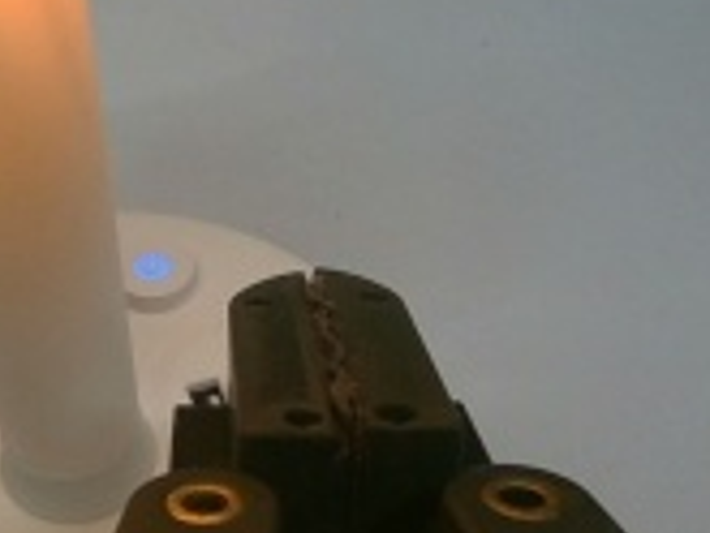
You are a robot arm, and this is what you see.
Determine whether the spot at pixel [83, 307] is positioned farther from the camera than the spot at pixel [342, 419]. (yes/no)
Yes.

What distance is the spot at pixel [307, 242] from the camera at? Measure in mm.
217 mm.

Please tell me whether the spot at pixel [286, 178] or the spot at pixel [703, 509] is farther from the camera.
The spot at pixel [286, 178].

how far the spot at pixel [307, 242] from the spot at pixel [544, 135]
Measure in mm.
75 mm.

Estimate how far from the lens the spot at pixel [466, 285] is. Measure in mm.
213 mm.

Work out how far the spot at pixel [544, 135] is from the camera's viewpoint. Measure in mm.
252 mm.

